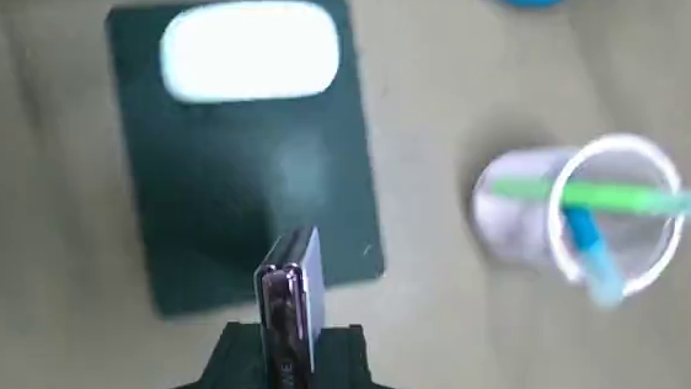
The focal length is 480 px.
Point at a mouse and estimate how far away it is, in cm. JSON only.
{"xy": [250, 52], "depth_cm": 29.7}
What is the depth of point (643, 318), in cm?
38.9
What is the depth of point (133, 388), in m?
0.317
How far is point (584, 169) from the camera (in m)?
0.308
